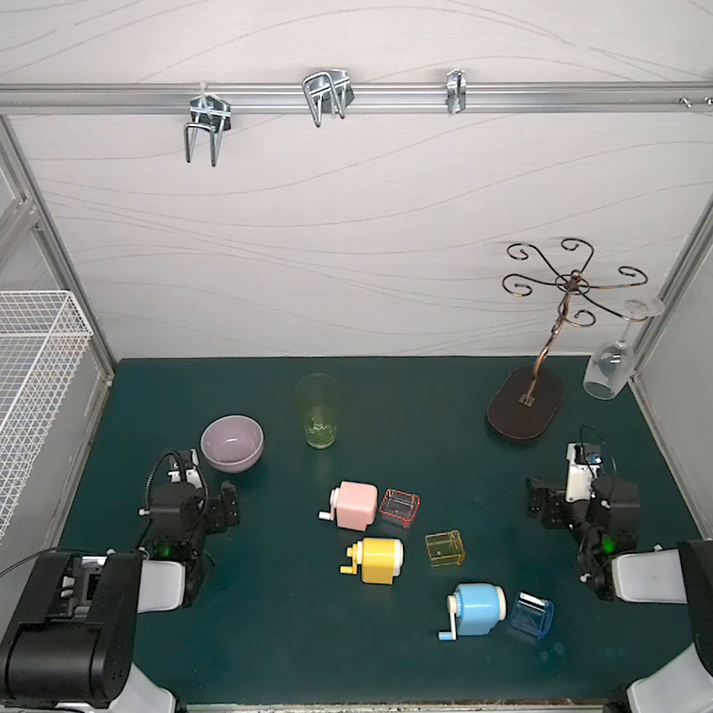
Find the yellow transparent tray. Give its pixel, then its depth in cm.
(449, 545), 96.6 cm
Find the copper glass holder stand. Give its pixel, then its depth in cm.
(529, 400), 114.4 cm
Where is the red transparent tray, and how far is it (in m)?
(401, 511), 0.995 m
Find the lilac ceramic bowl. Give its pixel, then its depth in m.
(233, 442), 1.047 m
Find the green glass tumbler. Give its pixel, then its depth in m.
(320, 407), 1.002 m
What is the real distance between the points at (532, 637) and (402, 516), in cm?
28.1
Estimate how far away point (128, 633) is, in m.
0.492
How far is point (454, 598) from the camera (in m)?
0.827
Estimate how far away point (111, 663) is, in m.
0.458
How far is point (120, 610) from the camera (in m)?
0.481
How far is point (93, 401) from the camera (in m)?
1.214
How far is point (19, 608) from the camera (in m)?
0.480
